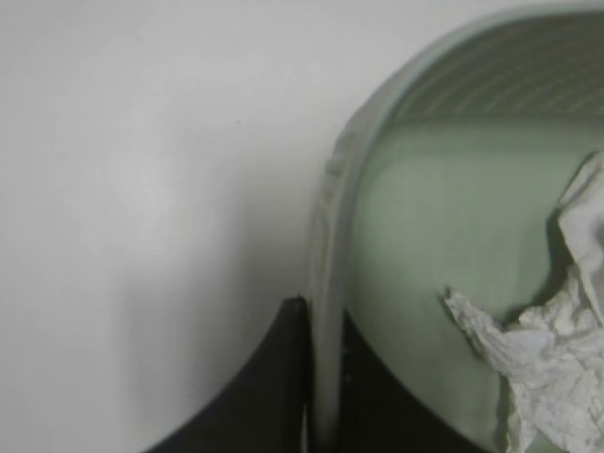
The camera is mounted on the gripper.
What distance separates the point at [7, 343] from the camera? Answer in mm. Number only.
191

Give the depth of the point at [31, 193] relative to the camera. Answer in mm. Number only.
192

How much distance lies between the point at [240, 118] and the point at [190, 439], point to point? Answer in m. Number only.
0.16

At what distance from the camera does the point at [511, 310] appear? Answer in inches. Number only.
8

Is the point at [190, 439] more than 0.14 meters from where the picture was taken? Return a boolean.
false

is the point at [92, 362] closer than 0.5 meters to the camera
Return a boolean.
true

